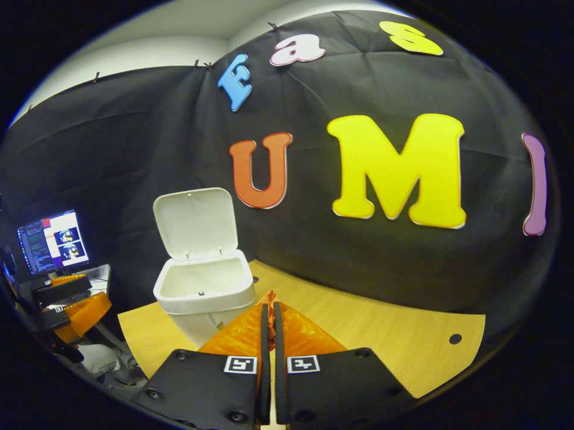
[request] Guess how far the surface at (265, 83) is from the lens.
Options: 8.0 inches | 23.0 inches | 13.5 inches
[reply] 23.0 inches
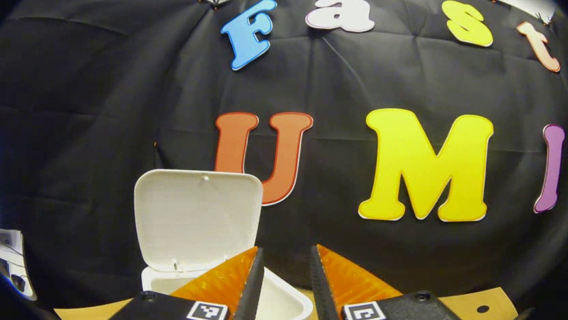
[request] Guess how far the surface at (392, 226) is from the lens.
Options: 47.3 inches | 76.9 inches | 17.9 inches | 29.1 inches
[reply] 17.9 inches
